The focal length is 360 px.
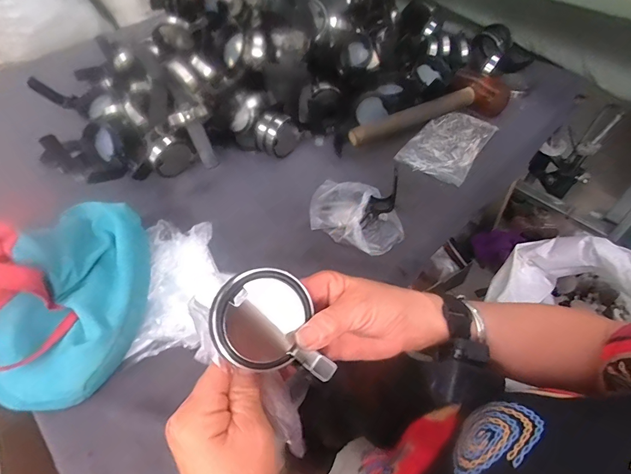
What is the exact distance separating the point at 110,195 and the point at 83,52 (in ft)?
1.27

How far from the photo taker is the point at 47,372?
1.181 ft

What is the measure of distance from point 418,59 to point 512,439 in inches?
25.07

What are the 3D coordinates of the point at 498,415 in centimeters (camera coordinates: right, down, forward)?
(13.7, 13.3, 26.4)

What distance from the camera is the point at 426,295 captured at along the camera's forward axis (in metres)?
0.30

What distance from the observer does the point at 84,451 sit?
0.37 meters

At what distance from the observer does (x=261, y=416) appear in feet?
0.80

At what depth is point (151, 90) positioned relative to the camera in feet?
1.97

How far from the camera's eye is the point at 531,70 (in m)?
0.79

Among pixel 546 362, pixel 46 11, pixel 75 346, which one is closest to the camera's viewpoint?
pixel 546 362

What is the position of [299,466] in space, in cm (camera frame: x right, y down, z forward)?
(-2.6, 40.5, 65.2)

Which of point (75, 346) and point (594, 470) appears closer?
point (75, 346)

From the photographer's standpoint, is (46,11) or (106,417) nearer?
(106,417)

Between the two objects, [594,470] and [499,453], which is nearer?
[499,453]

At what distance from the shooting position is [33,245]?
0.36 m

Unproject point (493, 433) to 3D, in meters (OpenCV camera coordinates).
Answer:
(0.126, 0.138, 0.251)

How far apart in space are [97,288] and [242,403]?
237 mm

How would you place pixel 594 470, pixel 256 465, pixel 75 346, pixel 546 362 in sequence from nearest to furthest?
pixel 256 465, pixel 546 362, pixel 75 346, pixel 594 470

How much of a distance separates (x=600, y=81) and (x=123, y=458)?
0.96m

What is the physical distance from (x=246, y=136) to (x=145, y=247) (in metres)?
0.25

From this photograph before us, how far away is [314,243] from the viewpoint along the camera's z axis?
1.581 feet

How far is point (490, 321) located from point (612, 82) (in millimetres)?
648

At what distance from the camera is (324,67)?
0.60m
